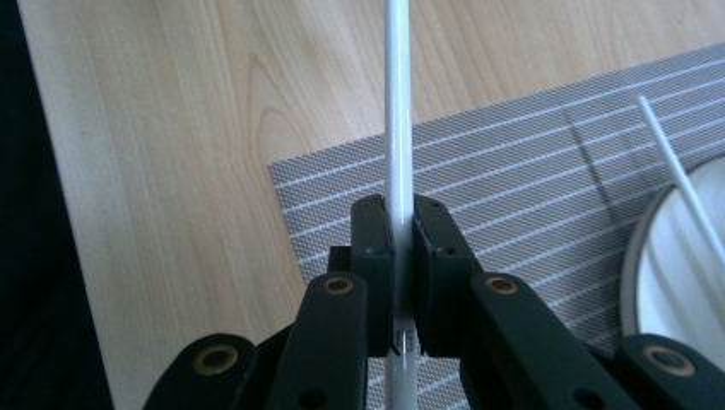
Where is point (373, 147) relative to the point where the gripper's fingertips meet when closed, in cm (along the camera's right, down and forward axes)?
(-0.3, -3.6, 8.4)

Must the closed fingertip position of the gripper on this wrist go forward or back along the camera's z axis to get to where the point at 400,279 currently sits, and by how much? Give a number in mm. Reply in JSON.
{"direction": "back", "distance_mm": 21}

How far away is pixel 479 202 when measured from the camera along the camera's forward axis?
20.0 centimetres

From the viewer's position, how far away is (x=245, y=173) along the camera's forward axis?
18.2cm

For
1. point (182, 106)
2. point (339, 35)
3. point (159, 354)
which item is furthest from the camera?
point (339, 35)

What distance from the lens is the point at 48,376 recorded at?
0.16m

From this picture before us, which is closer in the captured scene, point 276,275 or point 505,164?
point 276,275

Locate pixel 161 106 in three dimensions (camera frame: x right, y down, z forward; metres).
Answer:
(-0.098, -0.048, 0.181)

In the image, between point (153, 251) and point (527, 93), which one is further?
point (527, 93)

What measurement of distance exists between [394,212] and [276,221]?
0.320ft

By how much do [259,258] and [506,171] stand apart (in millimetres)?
140

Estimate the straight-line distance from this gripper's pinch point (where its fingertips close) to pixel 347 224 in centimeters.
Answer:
7.5

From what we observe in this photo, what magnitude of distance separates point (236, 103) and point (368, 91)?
0.07 meters

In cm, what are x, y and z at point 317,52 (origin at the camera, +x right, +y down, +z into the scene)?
(-2.4, -8.3, 20.2)

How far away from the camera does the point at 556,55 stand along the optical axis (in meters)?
0.23

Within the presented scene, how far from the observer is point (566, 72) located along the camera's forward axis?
22.7 cm

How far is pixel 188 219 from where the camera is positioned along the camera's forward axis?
0.17 m

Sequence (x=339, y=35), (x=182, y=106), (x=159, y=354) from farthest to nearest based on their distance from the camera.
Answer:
(x=339, y=35), (x=182, y=106), (x=159, y=354)

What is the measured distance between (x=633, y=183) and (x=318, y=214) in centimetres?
18.7

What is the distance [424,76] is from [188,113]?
0.13 meters

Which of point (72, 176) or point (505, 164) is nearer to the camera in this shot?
point (72, 176)

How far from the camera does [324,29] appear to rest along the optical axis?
20.5 cm

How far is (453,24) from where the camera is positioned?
220 mm

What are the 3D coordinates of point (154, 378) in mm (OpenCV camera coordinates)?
(-89, 75, 158)

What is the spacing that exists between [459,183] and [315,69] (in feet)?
0.32

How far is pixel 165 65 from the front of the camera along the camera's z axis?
186 mm

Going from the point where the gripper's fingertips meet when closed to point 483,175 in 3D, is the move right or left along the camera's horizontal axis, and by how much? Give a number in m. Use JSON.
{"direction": "right", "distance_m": 0.058}
